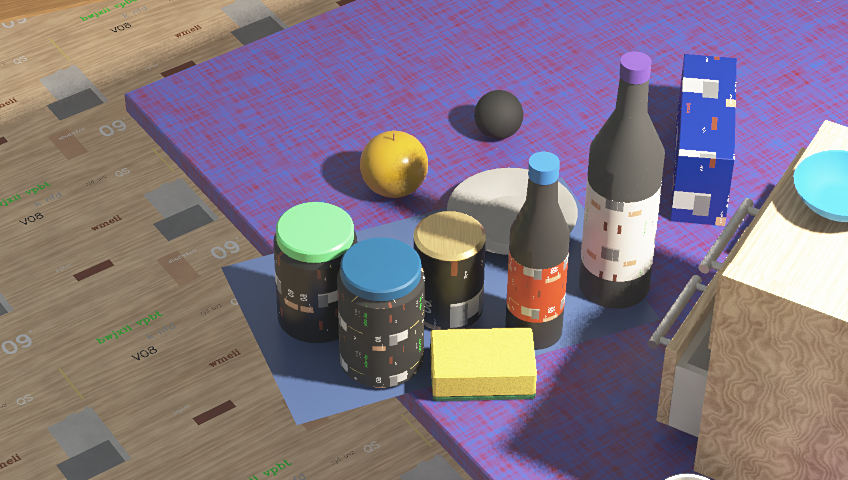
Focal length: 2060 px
From the lens, the bottle at (539, 256) is about 2.0 m away.
Measured from the camera, the ball at (498, 114) is 2.3 m away.
From the viewpoint of this photo, the jar at (310, 269) is 2.1 m away.
When point (528, 66) and point (288, 311) are compared by distance to the camera, the closer is point (288, 311).
The z-distance from the camera to the can at (451, 269) is 2.1 m.
Along the camera's viewing axis, point (393, 133) is 2.3 m out.
